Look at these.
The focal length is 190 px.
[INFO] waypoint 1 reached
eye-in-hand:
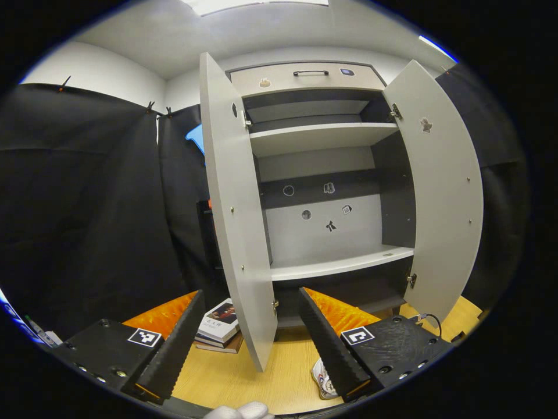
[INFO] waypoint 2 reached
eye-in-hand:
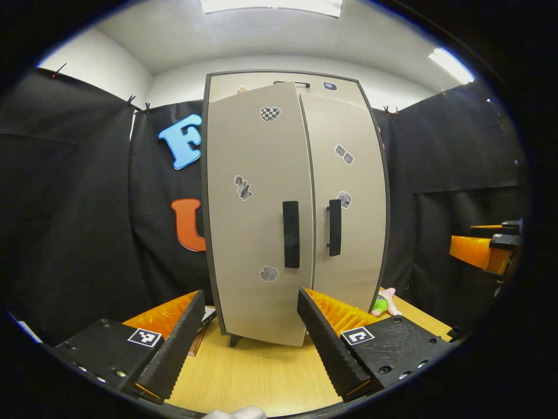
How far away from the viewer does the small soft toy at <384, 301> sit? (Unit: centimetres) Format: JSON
{"answer_cm": 66}
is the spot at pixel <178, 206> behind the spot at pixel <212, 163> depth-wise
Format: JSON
{"answer": true}
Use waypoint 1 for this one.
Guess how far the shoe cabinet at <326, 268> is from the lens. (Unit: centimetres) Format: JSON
{"answer_cm": 51}
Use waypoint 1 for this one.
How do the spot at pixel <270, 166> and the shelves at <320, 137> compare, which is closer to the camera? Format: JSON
{"answer": "shelves at <320, 137>"}
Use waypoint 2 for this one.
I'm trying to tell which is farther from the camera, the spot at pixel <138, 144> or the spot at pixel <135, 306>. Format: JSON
{"answer": "spot at pixel <138, 144>"}
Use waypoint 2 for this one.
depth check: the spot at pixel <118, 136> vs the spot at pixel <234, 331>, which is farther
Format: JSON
{"answer": "spot at pixel <118, 136>"}
